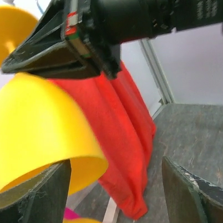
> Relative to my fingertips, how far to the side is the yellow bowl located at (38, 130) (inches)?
2.0 inches to the left
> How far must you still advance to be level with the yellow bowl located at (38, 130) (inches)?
approximately 0.5 inches
